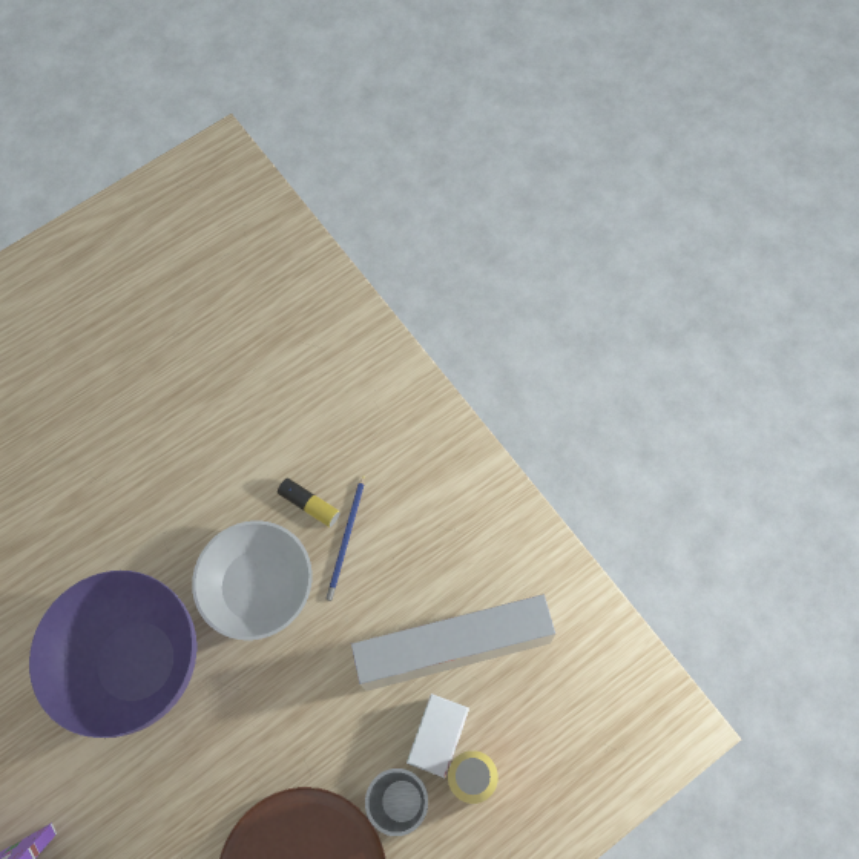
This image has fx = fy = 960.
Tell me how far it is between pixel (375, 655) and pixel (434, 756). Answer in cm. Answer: 11.1 cm.
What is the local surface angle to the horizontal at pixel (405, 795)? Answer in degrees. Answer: 0°.
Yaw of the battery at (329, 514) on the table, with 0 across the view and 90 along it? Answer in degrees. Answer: 33°.
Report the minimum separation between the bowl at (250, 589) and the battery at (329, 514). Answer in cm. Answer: 3.4 cm.
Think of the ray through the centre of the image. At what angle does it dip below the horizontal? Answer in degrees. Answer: 69°.
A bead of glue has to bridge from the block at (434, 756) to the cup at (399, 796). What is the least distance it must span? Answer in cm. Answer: 0.8 cm.
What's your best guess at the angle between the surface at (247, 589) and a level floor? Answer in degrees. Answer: 0°.
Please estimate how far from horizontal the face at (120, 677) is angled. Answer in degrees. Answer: 0°.
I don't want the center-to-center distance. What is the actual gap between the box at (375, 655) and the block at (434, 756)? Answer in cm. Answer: 2.2 cm.
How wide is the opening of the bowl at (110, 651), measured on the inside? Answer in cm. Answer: 15.7 cm.
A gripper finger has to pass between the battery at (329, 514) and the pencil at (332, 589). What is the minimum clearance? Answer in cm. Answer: 1.0 cm.
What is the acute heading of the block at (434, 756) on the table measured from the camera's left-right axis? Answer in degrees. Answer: 70°.
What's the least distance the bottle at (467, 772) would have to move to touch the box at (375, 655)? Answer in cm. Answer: 8.4 cm.
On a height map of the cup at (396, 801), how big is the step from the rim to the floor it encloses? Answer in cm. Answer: 7.0 cm.
